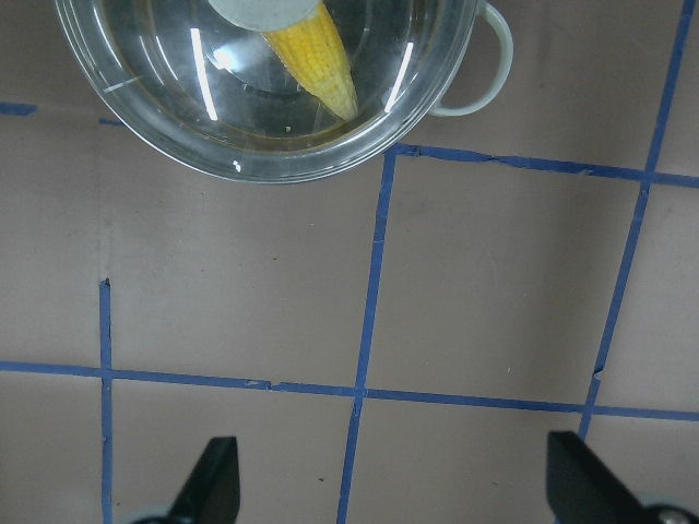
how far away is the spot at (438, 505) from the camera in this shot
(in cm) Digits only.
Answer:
54.1
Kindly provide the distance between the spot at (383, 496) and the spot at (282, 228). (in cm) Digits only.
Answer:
30.5
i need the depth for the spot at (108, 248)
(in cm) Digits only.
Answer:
45.4
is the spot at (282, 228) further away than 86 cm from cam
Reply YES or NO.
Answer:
NO
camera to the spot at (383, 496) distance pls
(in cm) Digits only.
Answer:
53.4
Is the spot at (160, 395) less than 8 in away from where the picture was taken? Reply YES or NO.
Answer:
NO
